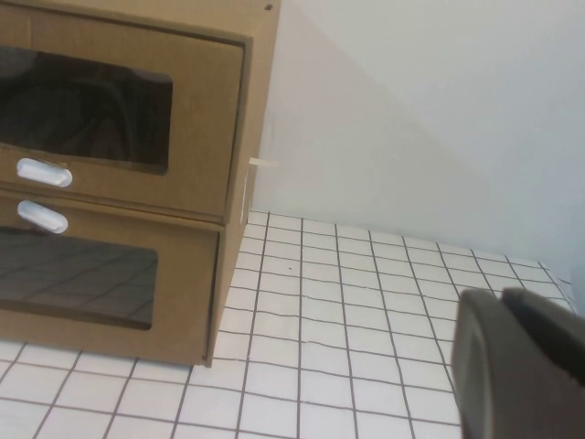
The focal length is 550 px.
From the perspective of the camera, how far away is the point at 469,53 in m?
0.682

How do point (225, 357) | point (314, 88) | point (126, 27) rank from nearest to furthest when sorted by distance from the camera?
1. point (126, 27)
2. point (225, 357)
3. point (314, 88)

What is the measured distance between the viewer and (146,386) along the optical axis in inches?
18.64

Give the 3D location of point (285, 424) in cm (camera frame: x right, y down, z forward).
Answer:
(0.0, 16.6, 46.1)

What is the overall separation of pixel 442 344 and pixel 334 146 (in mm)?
298

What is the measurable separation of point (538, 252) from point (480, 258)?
0.276 feet

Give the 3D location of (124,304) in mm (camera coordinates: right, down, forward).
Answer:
(-137, 67, 473)

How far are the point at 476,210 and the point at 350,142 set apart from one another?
0.209 m

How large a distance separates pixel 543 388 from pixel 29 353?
0.496m

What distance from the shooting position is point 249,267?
0.677 metres

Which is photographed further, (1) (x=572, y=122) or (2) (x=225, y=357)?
(1) (x=572, y=122)

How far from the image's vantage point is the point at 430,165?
29.82 inches

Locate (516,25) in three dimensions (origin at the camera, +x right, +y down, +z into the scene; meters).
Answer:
(0.276, -0.239, 0.663)

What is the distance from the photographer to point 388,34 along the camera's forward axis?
67.7 centimetres

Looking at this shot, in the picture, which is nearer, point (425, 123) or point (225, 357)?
point (225, 357)

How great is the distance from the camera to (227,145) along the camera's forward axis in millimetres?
385

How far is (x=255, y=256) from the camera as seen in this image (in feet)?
2.303

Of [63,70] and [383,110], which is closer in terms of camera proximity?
[63,70]

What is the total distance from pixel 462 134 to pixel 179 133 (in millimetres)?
470

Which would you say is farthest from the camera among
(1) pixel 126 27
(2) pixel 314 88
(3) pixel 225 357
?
(2) pixel 314 88

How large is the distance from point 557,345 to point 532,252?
79.6cm

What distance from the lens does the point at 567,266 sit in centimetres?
81.8

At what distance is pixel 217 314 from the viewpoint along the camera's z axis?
1.542 ft
